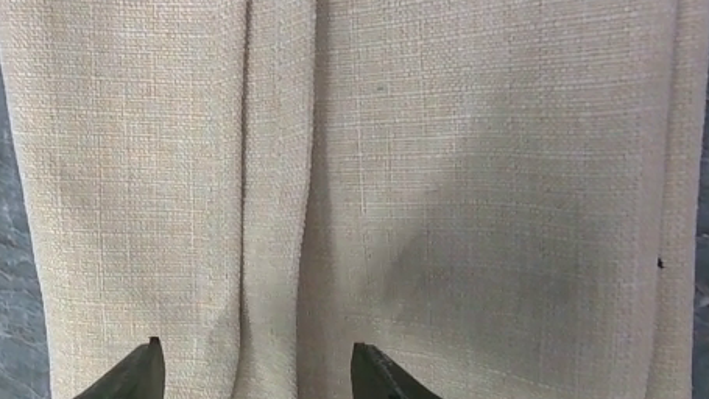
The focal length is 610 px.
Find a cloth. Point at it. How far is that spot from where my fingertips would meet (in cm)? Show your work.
Where the fingertips would meet: pixel (257, 359), depth ≈ 14.9 cm
Cloth: pixel (321, 125), depth ≈ 15.6 cm
Forward = object depth - fingertip depth = 15.6 - 14.9 = 0.7 cm
Right of the fingertips ≈ 1.6 cm
Down from the fingertips ≈ -5.9 cm
Distance = √(forward² + right² + down²) = √(0.7² + 1.6² + (-5.9)²) = 6.2 cm
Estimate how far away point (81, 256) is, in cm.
16.7
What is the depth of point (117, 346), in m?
0.18
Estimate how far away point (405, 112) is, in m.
0.15
